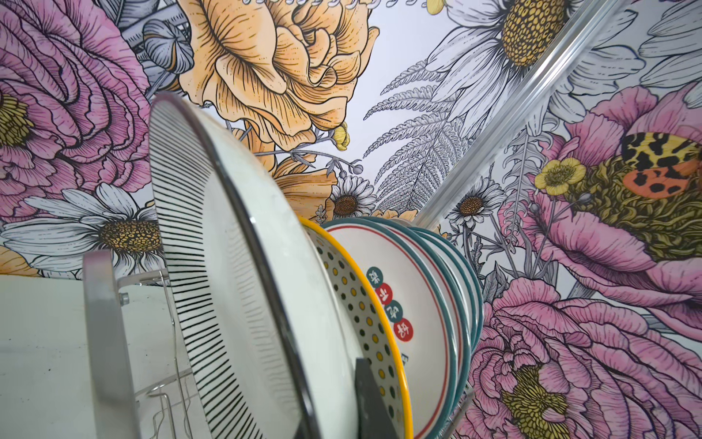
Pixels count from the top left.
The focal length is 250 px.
1. What is the distance between the camera and the point at (611,71) in inches? Just the number.
14.4
2. How far is the point at (611,284) from the point at (226,406) in inches? Just the number.
18.9
3. Estimate the distance from the camera to the point at (226,406). (Unit: inches) Just the number.
7.0
4. Estimate, in the real 3D scene, the distance from the point at (611,71) to the point at (617,167). (Unit: inches) Just the number.
5.5
